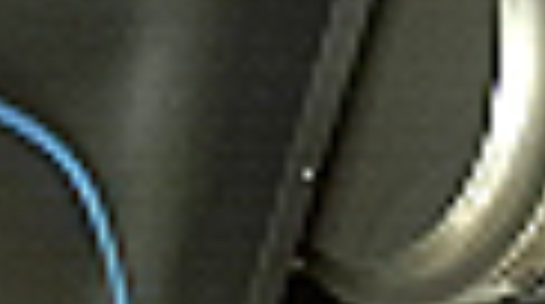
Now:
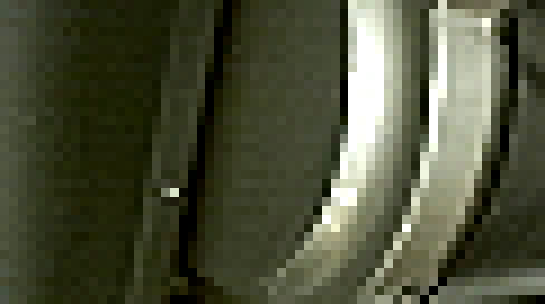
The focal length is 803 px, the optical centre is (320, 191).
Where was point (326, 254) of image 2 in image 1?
[451, 239]
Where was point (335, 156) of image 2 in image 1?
[475, 150]
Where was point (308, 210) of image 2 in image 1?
[442, 198]
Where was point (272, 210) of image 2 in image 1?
[398, 197]
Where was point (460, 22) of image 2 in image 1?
out of view
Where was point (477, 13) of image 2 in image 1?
out of view
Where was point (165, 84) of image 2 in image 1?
[314, 75]
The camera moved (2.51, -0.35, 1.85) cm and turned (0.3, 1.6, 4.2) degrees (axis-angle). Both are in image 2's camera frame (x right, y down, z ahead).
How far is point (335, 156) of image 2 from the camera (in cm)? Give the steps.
Match in image 1: (475, 150)
Lens distortion: small
Corrected for the turn = (475, 150) rotated by (-0.3, -1.6, -4.2) degrees = (449, 144)
Disparity in x = 449 − 335 = 114 px
Pixels from centre = 449 − 320 = 129 px
Depth = (focal length × move right − pixels from centre × move ahead) ÷ disparity = (803 × 2.51 − 129 × 1.85) ÷ 114 = (2015.53 − 238.65) ÷ 114 = 1776.88 ÷ 114 = 15.6 cm
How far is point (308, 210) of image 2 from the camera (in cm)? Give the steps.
Match in image 1: (442, 198)
Lens distortion: small
Corrected for the turn = (442, 198) rotated by (-0.3, -1.6, -4.2) degrees = (420, 194)
Disparity in x = 420 − 308 = 112 px
Pixels from centre = 420 − 320 = 100 px
Depth = (focal length × move right − pixels from centre × move ahead) ÷ disparity = (803 × 2.51 − 100 × 1.85) ÷ 112 = (2015.53 − 185) ÷ 112 = 1830.53 ÷ 112 = 16.3 cm
